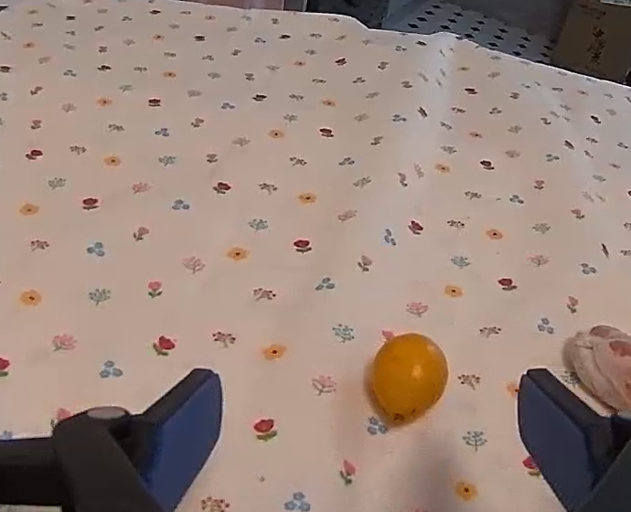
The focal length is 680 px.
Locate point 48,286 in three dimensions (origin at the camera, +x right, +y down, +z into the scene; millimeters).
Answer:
(-95, 12, 229)

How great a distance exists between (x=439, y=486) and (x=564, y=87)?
33.1cm

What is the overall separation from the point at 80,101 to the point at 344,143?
0.134 meters

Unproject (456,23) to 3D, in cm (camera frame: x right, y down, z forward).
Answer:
(53.4, -89.2, 246.8)

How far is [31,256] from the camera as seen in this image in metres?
0.239

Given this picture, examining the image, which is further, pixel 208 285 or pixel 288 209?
pixel 288 209

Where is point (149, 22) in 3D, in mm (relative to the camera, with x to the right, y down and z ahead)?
(-107, -146, 405)

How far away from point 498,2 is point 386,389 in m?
2.695

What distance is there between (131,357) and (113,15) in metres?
0.279

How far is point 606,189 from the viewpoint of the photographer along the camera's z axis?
1.110 ft

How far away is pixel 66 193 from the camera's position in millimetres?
269

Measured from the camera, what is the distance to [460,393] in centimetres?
22.2

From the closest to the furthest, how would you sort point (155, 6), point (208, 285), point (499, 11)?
point (208, 285) < point (155, 6) < point (499, 11)

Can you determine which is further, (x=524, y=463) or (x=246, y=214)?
(x=246, y=214)

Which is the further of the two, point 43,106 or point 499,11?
point 499,11

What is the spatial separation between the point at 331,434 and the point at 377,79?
0.779ft

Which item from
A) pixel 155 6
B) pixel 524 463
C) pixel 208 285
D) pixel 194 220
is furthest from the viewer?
pixel 155 6

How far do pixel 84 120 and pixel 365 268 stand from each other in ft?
0.515

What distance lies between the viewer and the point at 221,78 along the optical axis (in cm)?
36.2

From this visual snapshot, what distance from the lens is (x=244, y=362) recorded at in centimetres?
21.9

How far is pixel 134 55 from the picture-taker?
14.54 inches

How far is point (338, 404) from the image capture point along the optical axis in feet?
0.694

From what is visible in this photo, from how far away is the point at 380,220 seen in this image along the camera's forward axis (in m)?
0.279
